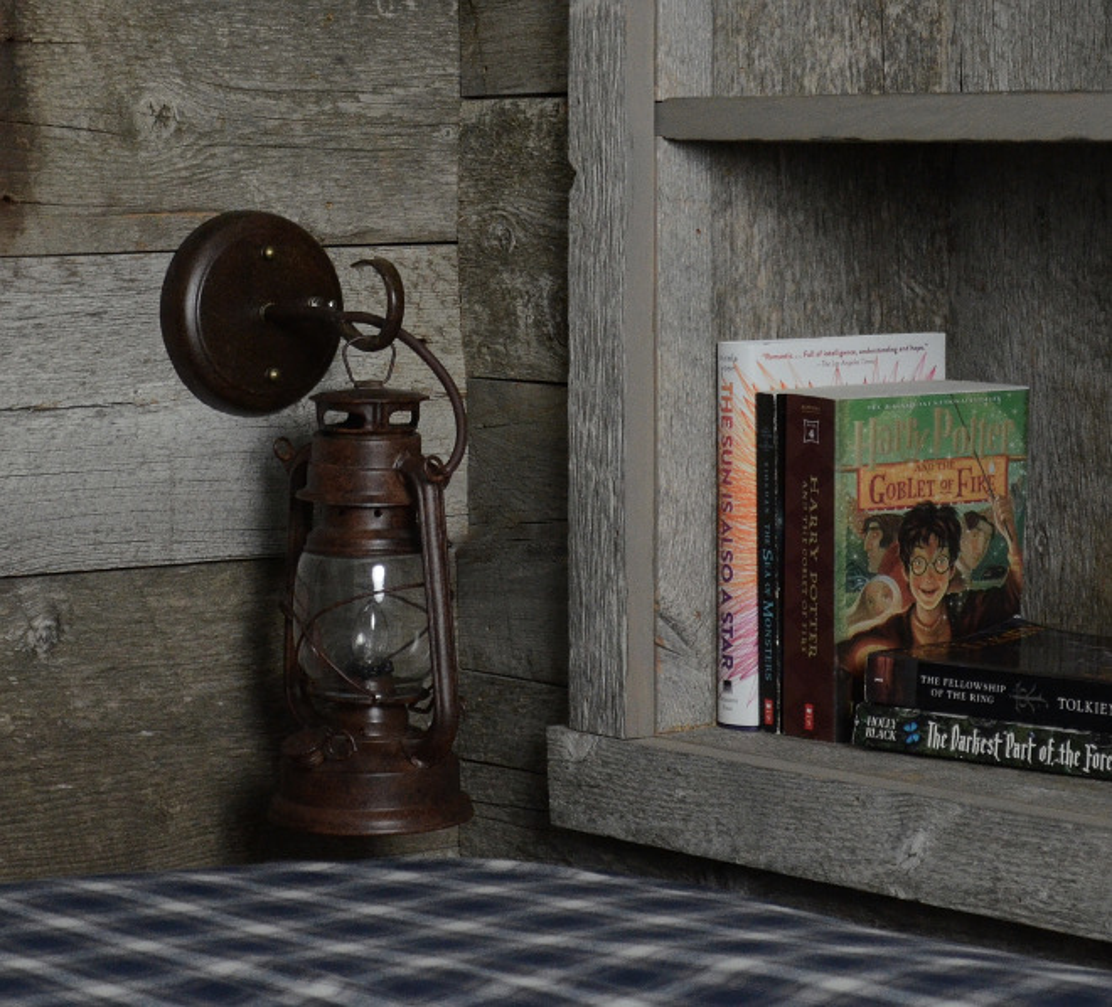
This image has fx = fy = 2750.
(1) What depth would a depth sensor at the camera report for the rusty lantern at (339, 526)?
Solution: 1.47 meters
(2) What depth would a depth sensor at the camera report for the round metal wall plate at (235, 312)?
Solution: 1.53 meters
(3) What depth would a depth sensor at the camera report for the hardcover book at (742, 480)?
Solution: 1.55 meters
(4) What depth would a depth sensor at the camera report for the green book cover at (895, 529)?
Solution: 1.53 meters
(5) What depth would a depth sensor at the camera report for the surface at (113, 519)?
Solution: 1.53 meters
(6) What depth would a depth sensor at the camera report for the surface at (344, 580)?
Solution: 1.48 meters
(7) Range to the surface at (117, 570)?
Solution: 1.53 meters
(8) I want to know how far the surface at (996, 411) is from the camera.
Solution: 1.59 meters
